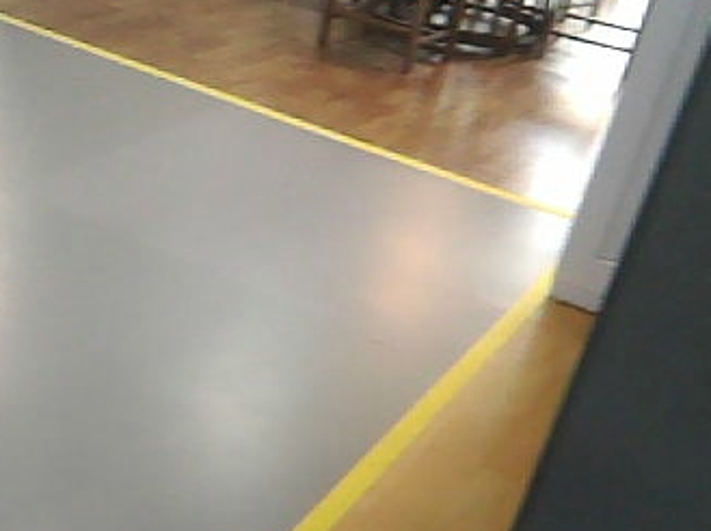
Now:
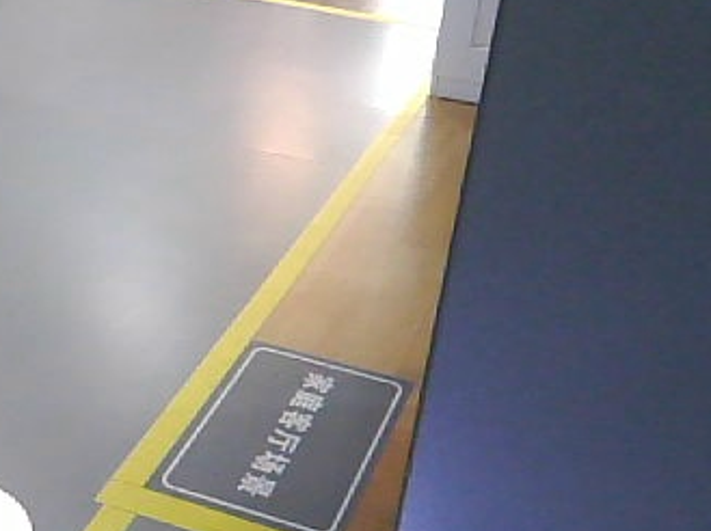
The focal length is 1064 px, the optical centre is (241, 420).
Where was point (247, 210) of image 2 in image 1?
[333, 403]
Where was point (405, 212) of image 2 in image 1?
[493, 432]
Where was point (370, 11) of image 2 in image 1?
[508, 189]
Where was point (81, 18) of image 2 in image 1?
[218, 157]
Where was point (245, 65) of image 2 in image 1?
[367, 234]
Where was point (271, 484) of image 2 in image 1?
out of view
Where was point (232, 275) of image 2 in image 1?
[301, 478]
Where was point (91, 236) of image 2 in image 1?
[172, 408]
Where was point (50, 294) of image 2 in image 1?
[116, 470]
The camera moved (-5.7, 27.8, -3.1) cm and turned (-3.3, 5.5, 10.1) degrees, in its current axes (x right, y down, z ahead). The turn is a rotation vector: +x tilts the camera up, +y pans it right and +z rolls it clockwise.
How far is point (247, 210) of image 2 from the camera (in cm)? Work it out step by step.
In image 1: (333, 403)
Lens distortion: small
Without the rotation = (333, 403) rotated by (3.3, -5.5, -10.1) degrees = (221, 335)
Shift in y = 335 - 210 = 125 px
Pixels from centre = 335 - 420 = -85 px
Depth = (focal length * move down - pixels from centre * move ahead) / shift = (1064 * 27.8 - (-85) * (-3.1)) / 125 = (29579.2 - 263.5) / 125 = 29315.7 / 125 = 234.5 cm
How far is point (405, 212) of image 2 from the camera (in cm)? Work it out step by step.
In image 1: (493, 432)
Lens distortion: small
Without the rotation = (493, 432) rotated by (3.3, -5.5, -10.1) degrees = (381, 336)
Shift in y = 336 - 212 = 124 px
Pixels from centre = 336 - 420 = -84 px
Depth = (focal length * move down - pixels from centre * move ahead) / shift = (1064 * 27.8 - (-84) * (-3.1)) / 124 = (29579.2 - 260.4) / 124 = 29318.8 / 124 = 236.4 cm
